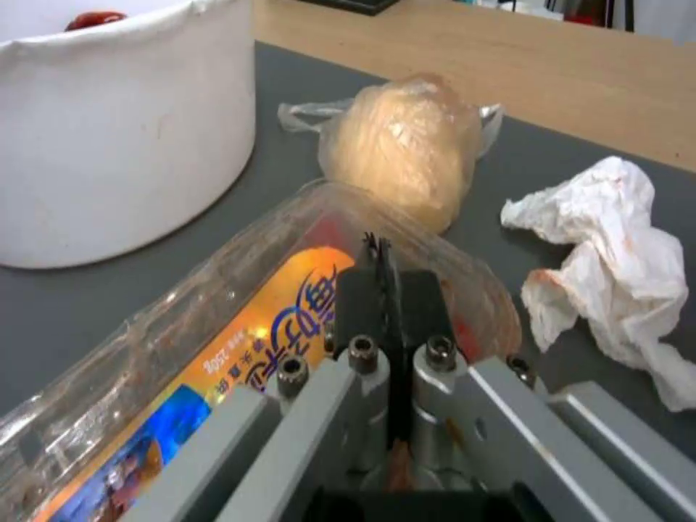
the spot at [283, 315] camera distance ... 5.7 in
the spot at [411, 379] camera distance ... 3.8 in
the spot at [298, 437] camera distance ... 2.6 in
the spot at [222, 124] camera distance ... 8.4 in
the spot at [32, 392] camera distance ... 6.1 in
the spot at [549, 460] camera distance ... 2.4 in
